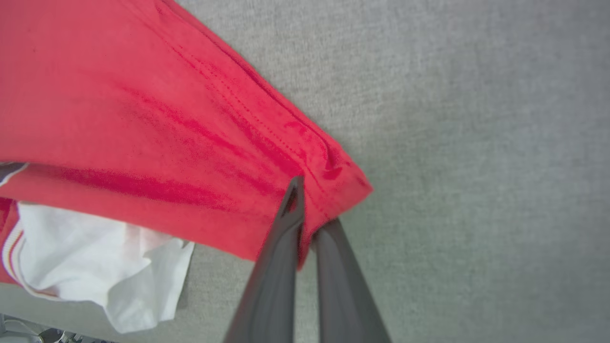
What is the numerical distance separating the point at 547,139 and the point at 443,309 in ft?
0.30

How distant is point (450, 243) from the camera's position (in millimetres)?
110

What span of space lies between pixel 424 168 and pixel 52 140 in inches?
9.62

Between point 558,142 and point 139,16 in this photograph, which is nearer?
point 558,142

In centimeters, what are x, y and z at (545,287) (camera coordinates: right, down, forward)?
(11.1, 5.5, 10.0)

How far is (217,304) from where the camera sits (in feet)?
0.46

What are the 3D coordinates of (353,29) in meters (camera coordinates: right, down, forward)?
(0.025, -0.069, 0.115)

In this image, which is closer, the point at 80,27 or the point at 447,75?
the point at 447,75

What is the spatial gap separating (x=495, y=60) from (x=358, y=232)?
0.10m

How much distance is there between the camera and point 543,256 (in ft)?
0.33

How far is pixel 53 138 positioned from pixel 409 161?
23.6cm

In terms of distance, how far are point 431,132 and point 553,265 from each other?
0.270 ft

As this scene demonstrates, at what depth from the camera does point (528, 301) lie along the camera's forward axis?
0.336 ft

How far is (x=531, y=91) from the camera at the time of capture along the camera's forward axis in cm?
9.9

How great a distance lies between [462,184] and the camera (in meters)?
0.11

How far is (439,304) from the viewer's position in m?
0.11

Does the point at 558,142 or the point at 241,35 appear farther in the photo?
the point at 241,35

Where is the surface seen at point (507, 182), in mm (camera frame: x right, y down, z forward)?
(93, 6, 103)

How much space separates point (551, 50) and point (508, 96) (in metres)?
0.03

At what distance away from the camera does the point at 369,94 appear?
0.12 metres

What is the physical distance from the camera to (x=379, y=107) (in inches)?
4.52
